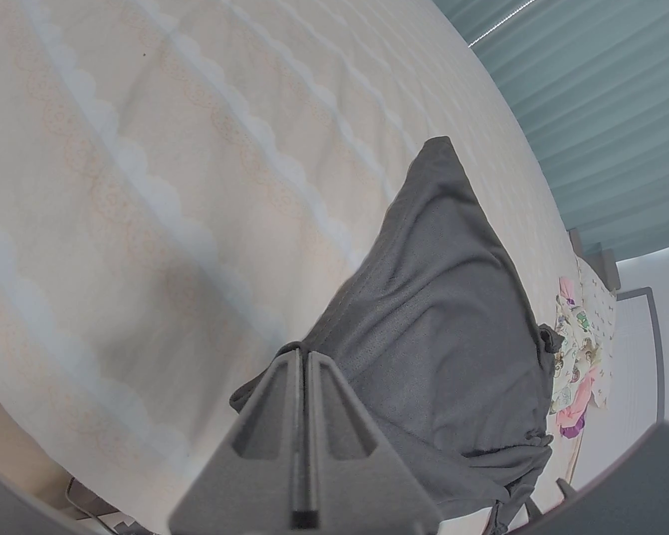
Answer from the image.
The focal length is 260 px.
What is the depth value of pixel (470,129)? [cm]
39.7 centimetres
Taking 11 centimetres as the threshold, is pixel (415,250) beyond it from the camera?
Yes
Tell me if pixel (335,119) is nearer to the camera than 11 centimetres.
No
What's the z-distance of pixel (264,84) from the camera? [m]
0.151 metres
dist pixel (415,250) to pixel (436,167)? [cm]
10.3 centimetres
